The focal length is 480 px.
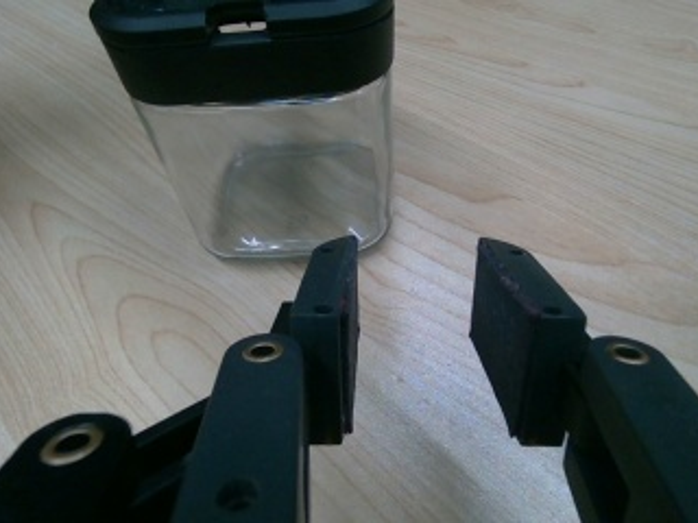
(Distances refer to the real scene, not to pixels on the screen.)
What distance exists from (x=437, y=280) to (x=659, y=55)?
0.200m

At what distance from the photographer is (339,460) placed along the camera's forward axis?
0.415 feet

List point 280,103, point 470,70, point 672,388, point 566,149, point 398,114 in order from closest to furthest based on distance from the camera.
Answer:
point 672,388, point 280,103, point 566,149, point 398,114, point 470,70

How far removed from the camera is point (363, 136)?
0.134m

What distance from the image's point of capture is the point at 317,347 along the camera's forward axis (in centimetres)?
7.5

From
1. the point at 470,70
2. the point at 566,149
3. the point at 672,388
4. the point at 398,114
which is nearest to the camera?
the point at 672,388

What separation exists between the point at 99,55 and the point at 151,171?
0.433 feet

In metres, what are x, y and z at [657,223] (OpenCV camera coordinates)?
(0.115, -0.014, 0.169)

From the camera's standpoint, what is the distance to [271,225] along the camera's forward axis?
157mm

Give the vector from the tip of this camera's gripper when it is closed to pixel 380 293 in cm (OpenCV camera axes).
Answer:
(-0.5, 0.4, 4.9)

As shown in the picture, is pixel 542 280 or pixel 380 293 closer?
pixel 542 280

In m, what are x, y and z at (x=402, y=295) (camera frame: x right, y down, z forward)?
(0.018, 0.011, 0.159)

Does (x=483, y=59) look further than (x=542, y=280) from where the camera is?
Yes

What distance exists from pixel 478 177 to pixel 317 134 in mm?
89

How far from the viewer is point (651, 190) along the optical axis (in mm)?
180

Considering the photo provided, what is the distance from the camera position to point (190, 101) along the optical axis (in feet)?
0.393

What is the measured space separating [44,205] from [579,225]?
216mm

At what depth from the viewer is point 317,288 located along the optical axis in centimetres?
8.3

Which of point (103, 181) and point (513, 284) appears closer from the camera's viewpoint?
point (513, 284)

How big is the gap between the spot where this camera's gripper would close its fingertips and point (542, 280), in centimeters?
3.4

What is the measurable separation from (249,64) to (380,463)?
0.345ft

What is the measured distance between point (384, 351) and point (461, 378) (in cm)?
2.4

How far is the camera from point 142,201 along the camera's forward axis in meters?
0.203

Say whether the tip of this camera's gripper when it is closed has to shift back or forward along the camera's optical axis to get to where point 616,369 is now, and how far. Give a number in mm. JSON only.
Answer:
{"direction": "back", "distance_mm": 48}

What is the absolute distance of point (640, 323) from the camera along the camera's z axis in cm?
14.4

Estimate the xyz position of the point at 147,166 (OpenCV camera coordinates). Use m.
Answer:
(-0.090, -0.043, 0.218)

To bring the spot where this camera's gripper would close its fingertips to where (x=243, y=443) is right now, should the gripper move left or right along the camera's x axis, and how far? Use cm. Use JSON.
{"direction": "left", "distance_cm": 2.8}
